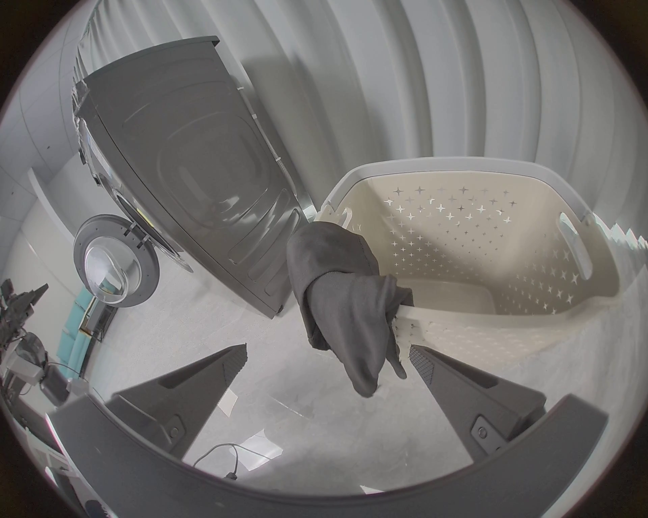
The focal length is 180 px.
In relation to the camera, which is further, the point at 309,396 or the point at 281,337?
the point at 281,337

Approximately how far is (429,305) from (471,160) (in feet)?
1.18

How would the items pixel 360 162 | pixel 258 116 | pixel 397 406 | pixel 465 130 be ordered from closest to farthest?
pixel 397 406, pixel 465 130, pixel 258 116, pixel 360 162

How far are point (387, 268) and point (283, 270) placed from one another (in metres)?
0.34

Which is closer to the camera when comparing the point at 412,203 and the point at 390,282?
the point at 390,282

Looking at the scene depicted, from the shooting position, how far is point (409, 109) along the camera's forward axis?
38.5 centimetres

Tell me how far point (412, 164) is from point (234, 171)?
40.8 centimetres

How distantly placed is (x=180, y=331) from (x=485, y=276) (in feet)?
4.20

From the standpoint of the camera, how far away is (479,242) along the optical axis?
297 mm

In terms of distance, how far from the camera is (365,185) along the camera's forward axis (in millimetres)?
314

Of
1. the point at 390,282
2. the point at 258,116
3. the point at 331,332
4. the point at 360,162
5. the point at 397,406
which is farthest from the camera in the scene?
the point at 360,162

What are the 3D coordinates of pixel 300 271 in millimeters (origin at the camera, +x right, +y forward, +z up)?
(-25, 175, -14)

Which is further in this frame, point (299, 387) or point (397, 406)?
point (299, 387)

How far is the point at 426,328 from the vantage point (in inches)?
6.33

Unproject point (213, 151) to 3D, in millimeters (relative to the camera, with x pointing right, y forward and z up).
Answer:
(-265, 332, 253)

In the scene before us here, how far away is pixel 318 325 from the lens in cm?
18.1

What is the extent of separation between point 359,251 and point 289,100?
0.66m

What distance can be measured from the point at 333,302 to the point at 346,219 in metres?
0.20

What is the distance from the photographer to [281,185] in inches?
21.39

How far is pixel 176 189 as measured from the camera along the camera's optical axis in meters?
0.28

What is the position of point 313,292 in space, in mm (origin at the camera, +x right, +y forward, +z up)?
(-11, 160, -32)

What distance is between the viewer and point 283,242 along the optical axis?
1.894 ft

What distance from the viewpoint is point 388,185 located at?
12.08 inches
